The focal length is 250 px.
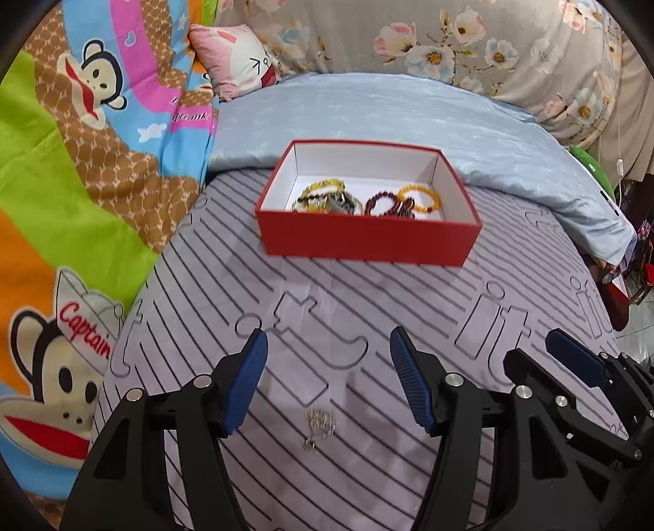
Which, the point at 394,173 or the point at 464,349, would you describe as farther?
the point at 394,173

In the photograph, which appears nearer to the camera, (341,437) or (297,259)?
(341,437)

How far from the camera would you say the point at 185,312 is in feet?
0.756

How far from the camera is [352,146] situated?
1.144 ft

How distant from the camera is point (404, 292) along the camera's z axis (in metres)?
0.246

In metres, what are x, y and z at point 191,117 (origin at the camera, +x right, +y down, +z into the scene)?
(-0.309, -0.336, 0.439)

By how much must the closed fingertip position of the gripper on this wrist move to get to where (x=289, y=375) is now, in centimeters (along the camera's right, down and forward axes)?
(-3.2, 5.8, 6.5)

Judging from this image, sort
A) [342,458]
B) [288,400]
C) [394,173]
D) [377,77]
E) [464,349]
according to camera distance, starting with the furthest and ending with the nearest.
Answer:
[377,77]
[394,173]
[464,349]
[288,400]
[342,458]

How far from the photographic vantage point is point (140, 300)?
23.9cm

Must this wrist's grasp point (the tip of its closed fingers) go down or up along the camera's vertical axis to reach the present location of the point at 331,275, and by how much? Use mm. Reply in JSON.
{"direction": "up", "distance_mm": 24}

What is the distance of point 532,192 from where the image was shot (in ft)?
1.153

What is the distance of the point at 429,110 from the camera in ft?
1.942

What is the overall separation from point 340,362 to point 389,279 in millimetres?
102

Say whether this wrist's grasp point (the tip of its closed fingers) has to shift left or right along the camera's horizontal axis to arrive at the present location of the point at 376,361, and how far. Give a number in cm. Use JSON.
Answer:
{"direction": "right", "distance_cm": 4.2}

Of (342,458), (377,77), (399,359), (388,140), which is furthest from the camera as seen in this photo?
(377,77)

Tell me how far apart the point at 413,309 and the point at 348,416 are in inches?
4.66

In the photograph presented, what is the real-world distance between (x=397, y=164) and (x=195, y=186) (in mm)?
336

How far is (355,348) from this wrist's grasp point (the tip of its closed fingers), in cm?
9.2

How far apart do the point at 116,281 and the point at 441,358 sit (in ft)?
1.189

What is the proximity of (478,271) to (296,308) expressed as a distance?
21.2 centimetres

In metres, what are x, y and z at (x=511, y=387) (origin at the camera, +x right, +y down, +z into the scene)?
(0.177, 0.117, 0.171)

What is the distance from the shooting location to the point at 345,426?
168 mm

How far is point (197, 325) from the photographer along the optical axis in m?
0.222

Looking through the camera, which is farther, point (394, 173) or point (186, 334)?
point (394, 173)

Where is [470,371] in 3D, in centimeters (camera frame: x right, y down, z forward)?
(13.2, 9.8, 18.9)

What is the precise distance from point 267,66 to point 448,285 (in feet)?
3.377

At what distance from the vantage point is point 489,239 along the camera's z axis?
0.963 feet
